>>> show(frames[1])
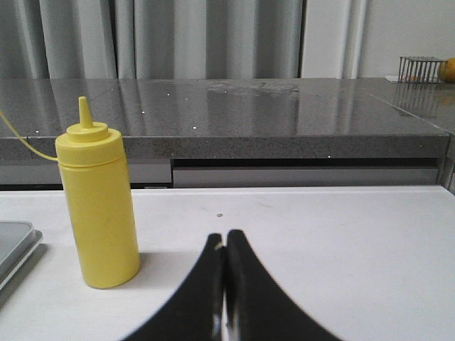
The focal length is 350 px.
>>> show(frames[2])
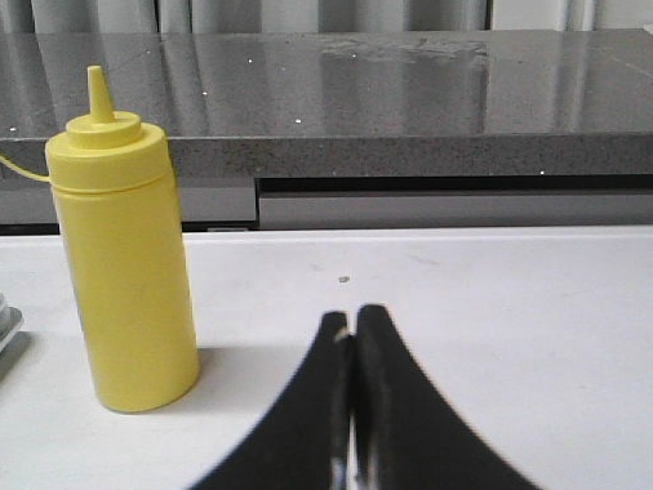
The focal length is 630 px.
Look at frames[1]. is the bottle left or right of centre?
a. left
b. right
a
